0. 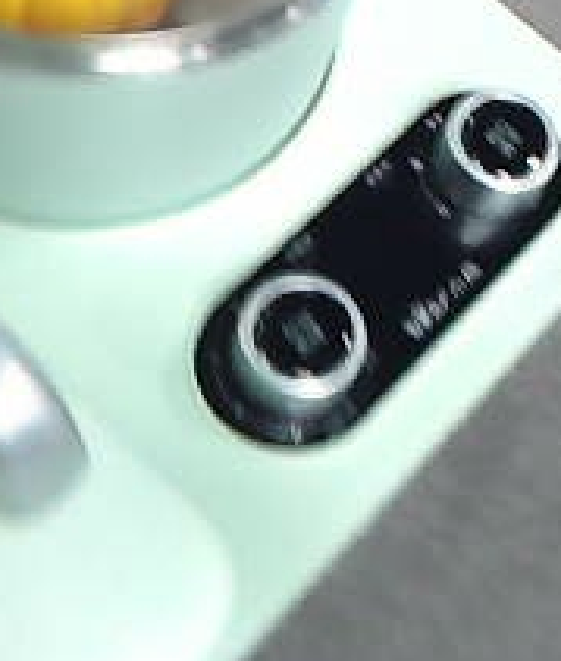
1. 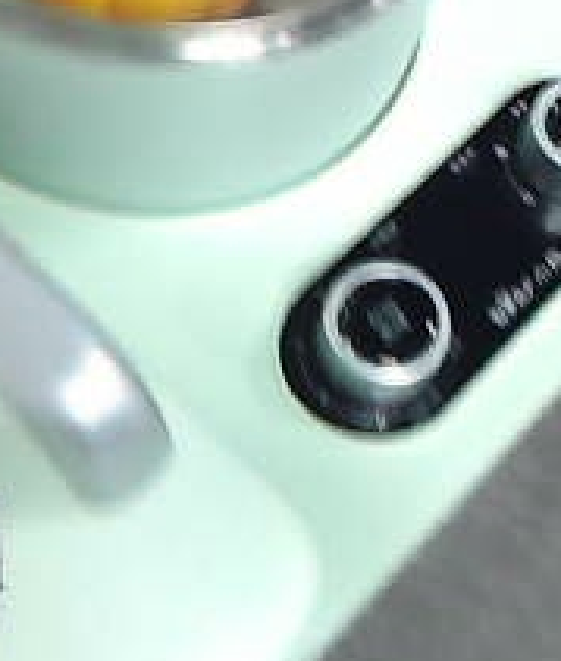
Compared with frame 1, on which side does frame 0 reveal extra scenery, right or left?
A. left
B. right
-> B
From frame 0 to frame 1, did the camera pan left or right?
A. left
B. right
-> A
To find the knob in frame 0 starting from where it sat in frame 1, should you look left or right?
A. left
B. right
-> A
